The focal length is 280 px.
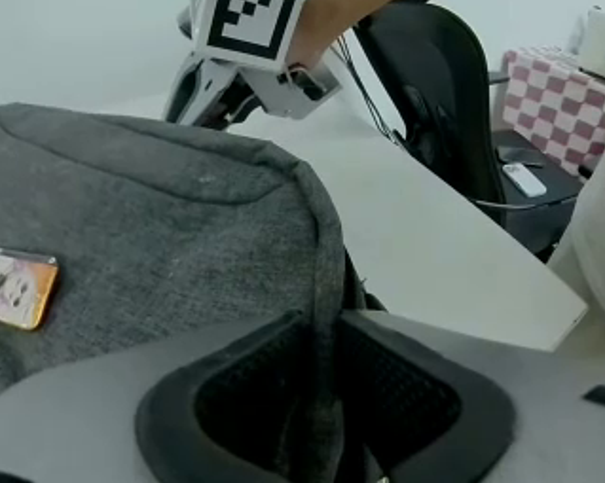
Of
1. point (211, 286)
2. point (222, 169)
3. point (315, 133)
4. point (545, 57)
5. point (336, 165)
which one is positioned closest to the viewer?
point (211, 286)

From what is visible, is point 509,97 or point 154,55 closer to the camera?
point 154,55

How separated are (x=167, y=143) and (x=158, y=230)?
0.063 metres

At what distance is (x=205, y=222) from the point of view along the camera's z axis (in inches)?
6.07

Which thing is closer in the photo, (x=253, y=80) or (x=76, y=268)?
(x=76, y=268)

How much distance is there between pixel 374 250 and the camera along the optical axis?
0.203 meters

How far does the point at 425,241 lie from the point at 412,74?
308mm

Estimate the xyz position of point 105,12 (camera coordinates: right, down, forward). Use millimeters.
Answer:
(-448, -471, 425)

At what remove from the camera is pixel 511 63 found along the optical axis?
87.8cm

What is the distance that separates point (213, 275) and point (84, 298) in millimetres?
72

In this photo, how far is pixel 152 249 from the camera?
0.149m

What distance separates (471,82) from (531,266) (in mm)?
228

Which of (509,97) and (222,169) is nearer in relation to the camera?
(222,169)

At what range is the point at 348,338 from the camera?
0.103 meters

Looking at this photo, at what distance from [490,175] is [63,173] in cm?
50.0

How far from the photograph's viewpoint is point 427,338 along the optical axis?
85mm

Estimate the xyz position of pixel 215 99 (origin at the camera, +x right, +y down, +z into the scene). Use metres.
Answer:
(-0.069, -0.107, 0.197)

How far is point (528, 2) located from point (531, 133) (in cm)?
62.2

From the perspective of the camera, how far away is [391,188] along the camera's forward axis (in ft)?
0.796

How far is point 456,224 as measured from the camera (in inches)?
8.05

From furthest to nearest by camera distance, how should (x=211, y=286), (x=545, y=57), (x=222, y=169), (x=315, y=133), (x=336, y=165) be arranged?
(x=545, y=57) > (x=315, y=133) > (x=336, y=165) > (x=222, y=169) > (x=211, y=286)

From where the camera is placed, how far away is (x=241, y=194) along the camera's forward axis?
152 millimetres

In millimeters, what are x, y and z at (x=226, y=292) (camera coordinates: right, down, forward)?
(-36, 25, 136)
